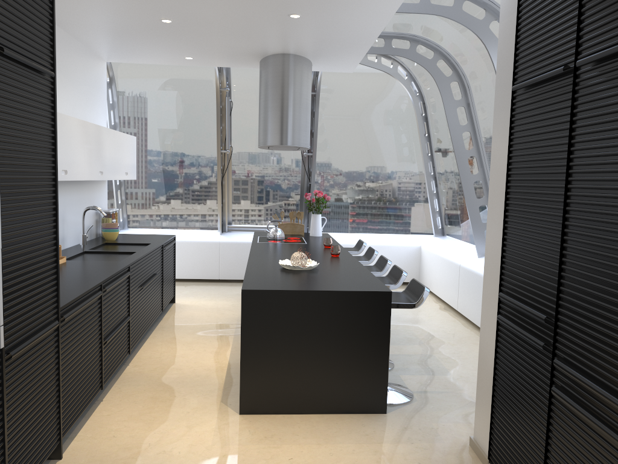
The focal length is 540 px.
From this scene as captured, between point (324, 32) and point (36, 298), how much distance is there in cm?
339

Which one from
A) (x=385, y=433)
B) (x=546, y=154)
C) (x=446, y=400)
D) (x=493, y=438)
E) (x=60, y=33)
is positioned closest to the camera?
(x=546, y=154)

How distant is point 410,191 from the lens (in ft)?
27.7

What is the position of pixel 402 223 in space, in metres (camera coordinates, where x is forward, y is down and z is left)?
(8.63, -0.14, -1.51)

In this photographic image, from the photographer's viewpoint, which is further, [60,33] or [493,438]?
[60,33]

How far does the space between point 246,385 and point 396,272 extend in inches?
66.1

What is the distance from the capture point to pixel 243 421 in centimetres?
350

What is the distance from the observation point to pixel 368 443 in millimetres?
3256

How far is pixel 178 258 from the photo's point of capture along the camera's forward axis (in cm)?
795

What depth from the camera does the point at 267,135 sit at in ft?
19.2

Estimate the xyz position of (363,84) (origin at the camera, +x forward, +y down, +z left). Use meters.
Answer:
(7.68, -2.12, -0.78)

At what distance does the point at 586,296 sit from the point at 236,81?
6332mm

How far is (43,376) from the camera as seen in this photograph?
8.96 feet

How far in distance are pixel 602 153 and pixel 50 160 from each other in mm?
2546

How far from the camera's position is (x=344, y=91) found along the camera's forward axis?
305 inches

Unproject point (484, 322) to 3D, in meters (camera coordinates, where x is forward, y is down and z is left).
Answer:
(3.12, 0.53, -1.03)

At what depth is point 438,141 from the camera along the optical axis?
7764mm

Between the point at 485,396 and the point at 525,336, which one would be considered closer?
the point at 525,336

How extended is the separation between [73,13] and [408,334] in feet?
14.2

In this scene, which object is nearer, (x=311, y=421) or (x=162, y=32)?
(x=311, y=421)

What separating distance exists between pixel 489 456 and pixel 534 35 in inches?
88.1

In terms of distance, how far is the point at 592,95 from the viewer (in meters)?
2.09

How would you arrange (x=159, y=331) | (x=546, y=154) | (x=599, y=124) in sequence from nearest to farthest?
1. (x=599, y=124)
2. (x=546, y=154)
3. (x=159, y=331)
